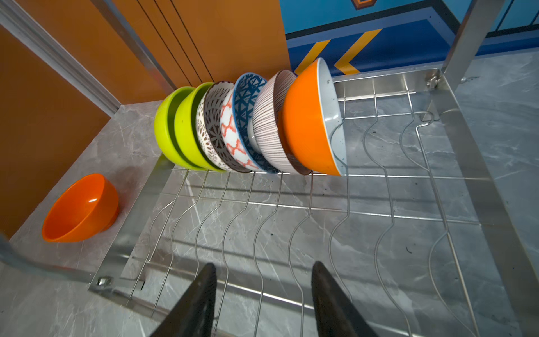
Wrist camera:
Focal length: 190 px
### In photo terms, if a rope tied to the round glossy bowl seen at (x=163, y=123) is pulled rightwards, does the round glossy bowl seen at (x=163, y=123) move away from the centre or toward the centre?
toward the centre

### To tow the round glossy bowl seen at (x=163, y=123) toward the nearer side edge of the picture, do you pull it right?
no

